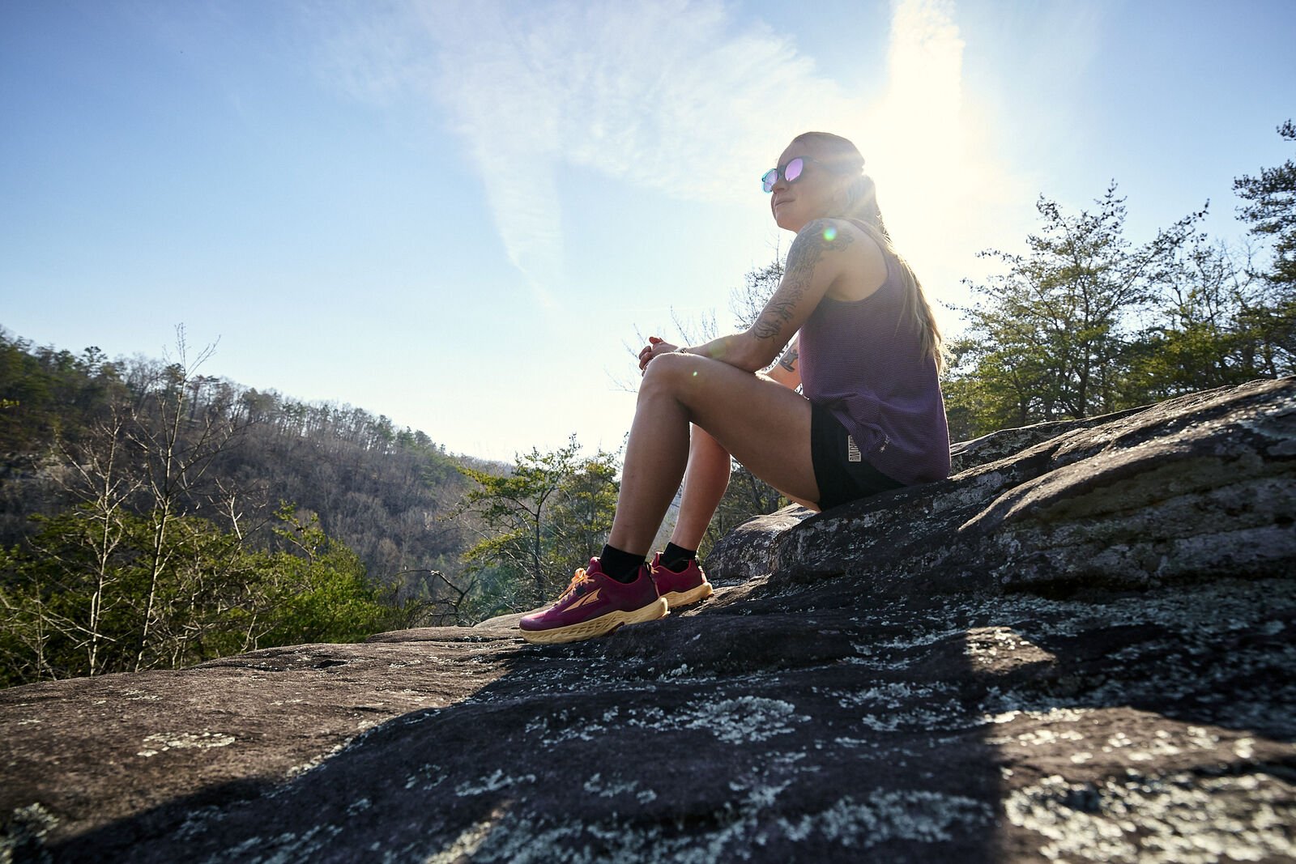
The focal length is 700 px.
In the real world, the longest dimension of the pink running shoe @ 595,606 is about 1 foot.
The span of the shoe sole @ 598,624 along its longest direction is 1 foot.
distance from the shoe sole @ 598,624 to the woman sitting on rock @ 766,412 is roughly 2 feet
